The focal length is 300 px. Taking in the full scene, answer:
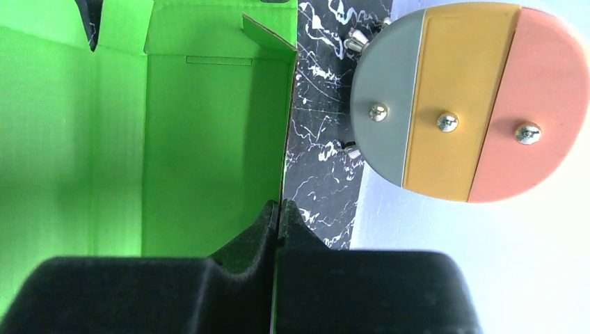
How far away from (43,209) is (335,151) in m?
0.345

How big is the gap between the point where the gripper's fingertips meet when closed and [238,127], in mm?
48

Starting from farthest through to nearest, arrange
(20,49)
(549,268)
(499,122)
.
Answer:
(549,268) → (499,122) → (20,49)

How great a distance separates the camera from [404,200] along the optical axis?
0.555 meters

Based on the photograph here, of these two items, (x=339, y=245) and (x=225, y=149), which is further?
(x=339, y=245)

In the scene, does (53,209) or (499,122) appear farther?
(499,122)

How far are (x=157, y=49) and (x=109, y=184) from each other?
0.254 feet

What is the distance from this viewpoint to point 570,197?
0.428 m

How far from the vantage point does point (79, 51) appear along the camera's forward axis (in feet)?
0.433

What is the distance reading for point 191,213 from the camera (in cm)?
17.1

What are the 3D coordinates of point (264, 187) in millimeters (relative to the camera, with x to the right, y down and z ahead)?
(-16, 9, 159)

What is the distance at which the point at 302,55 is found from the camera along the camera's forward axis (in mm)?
301

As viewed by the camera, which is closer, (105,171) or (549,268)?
(105,171)

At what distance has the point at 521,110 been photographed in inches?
11.56

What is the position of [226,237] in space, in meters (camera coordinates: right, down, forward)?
(-0.039, 0.038, 0.169)

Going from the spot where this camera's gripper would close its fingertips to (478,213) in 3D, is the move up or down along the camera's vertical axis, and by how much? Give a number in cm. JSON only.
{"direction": "down", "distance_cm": 5.4}

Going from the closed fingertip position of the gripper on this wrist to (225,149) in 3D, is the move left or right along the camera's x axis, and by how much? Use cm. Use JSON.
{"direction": "left", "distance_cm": 3.0}

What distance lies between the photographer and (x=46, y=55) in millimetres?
120

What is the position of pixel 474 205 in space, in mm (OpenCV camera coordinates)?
(296, 59, 495)

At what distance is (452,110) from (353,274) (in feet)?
1.128

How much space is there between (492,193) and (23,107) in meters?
0.412

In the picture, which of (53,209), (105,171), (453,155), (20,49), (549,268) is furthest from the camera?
(549,268)

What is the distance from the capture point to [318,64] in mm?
331

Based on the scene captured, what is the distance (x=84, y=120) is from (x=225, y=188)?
0.241 ft

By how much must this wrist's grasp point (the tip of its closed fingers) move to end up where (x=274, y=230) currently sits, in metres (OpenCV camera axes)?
(0.001, 0.003, -0.045)

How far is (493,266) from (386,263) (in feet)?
1.888

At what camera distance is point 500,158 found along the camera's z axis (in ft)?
1.064
